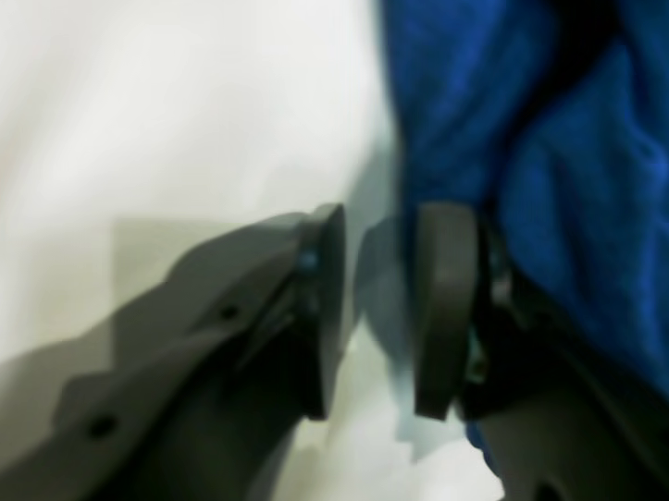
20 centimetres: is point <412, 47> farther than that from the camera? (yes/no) no
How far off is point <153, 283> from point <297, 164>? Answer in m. 0.039 metres
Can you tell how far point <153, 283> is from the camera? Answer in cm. 10.4 centimetres
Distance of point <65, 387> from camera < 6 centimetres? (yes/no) no
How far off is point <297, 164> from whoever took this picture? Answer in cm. 11.4 centimetres
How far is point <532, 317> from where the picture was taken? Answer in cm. 8.0 centimetres
